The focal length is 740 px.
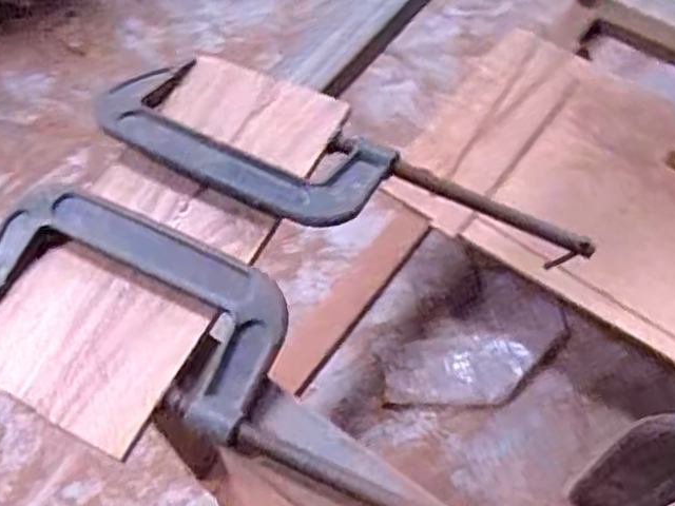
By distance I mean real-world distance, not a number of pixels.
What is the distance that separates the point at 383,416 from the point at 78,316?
0.804 metres

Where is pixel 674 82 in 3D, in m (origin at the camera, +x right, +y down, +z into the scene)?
(0.694, -0.351, 1.540)

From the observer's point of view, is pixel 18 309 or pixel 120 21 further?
pixel 120 21

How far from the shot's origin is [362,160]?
0.597 metres

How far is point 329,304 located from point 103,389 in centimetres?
68.2

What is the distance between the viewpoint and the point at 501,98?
51.82 inches

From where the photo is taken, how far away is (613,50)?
1549mm

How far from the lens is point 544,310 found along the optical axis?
132.9cm

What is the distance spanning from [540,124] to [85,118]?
0.902 m

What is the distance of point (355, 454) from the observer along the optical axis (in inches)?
19.46

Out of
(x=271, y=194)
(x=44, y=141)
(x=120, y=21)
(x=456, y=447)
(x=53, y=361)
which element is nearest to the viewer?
(x=53, y=361)

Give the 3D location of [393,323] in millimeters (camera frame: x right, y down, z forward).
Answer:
(104, 129, 1360)

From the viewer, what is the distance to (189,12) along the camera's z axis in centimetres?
168.4

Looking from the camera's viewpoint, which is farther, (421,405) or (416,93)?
(416,93)

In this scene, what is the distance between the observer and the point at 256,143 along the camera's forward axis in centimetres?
59.8

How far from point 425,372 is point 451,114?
0.445 m

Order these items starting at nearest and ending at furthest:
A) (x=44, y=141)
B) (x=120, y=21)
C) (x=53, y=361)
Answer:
(x=53, y=361) → (x=44, y=141) → (x=120, y=21)

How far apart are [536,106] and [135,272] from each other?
3.106 ft

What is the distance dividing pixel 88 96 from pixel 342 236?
628 mm

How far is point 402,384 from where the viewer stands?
4.118 feet

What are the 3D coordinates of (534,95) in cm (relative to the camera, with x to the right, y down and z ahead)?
(34.8, -27.9, 131.5)

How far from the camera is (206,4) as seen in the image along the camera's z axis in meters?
1.715

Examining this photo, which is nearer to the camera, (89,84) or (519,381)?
(519,381)
